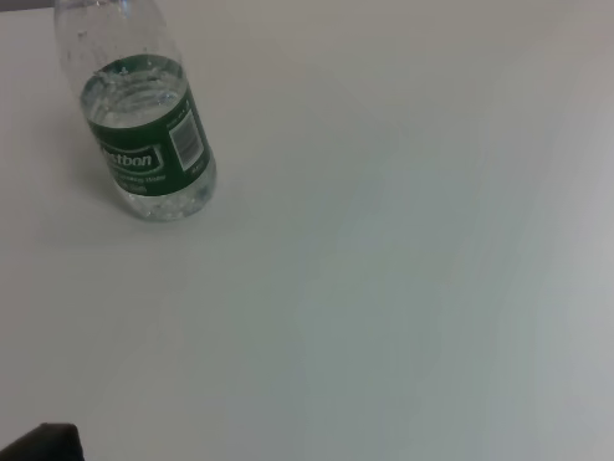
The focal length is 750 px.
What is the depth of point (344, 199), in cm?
45.6
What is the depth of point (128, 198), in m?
0.448
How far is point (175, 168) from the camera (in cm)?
43.0
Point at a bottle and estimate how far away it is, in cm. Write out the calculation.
Pixel: (141, 123)
Edges: (86, 123), (187, 79)
Apparent size = sqrt((187 - 86)^2 + (123 - 79)^2) = 110 px
Real size: about 5.8 cm
Depth = focal length * real size / apparent size = 750 * 5.8 / 110 = 39.5 cm
